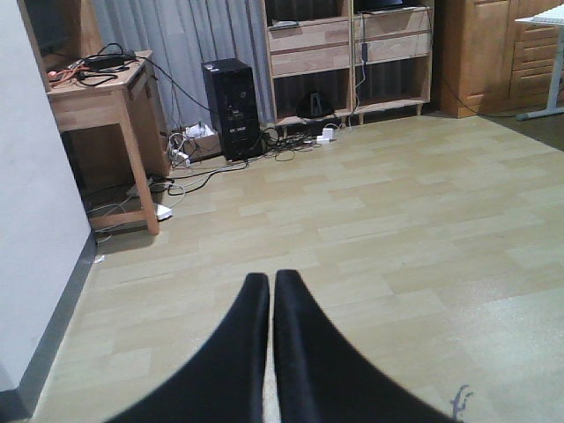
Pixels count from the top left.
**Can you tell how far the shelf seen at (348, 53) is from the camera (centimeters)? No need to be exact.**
270 cm

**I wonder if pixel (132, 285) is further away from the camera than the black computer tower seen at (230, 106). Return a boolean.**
false

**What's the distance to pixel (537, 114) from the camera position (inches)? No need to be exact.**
118 in

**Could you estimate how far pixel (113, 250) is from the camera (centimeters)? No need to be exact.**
186 cm

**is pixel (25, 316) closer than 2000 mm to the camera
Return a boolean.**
true

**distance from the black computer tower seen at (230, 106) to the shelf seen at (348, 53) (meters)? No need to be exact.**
0.83 m

